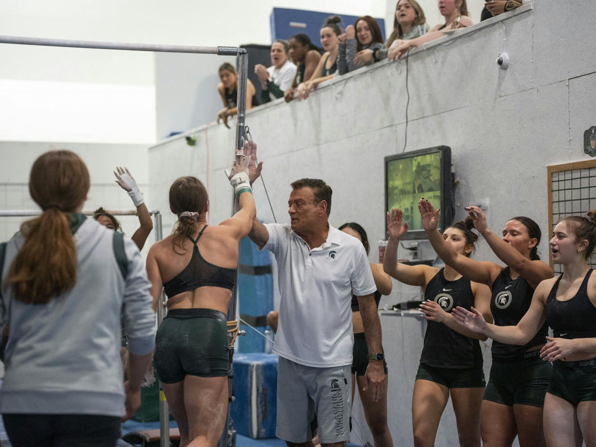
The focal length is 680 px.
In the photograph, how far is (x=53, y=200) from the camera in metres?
1.93

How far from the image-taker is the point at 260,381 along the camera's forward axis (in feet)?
17.8

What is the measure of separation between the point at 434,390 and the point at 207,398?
124cm

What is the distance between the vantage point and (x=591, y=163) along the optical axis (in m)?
3.42

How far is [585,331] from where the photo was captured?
283 cm

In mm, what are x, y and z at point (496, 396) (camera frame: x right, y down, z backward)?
(939, 818, -3230)

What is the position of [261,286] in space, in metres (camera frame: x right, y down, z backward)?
(-0.36, 0.63, -6.75)

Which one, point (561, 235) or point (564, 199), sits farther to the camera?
point (564, 199)

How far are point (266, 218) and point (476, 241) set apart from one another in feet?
10.4

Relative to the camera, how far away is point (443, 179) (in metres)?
4.27

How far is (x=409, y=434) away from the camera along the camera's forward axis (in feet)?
15.4

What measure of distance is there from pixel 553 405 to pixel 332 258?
116 cm

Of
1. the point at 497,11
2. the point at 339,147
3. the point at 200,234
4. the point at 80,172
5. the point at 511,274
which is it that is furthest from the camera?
the point at 339,147

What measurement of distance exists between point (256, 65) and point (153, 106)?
2873 millimetres

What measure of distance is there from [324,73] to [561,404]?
382 cm

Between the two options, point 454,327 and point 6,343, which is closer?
point 6,343

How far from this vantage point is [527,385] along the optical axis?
3134 mm

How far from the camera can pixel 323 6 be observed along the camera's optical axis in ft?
32.2

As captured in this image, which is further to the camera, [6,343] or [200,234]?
[200,234]

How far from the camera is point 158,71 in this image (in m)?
8.98

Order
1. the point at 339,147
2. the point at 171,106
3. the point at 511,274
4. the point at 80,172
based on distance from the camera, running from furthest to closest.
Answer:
the point at 171,106, the point at 339,147, the point at 511,274, the point at 80,172

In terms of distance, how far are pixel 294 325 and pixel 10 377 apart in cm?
154

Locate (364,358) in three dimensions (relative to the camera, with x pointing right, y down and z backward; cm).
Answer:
(37, 77, -387)
